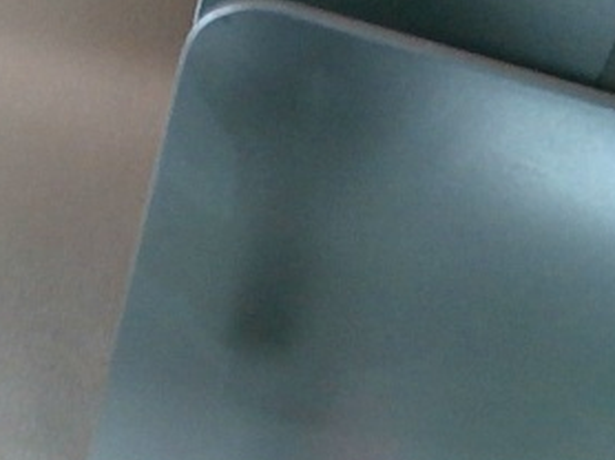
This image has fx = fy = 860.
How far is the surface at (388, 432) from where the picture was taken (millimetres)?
227 mm.

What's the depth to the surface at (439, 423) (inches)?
8.9 in.

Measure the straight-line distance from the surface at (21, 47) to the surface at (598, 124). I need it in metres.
0.123 m.

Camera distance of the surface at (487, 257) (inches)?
7.9 in.

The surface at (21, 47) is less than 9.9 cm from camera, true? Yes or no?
No.

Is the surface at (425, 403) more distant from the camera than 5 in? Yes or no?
Yes.

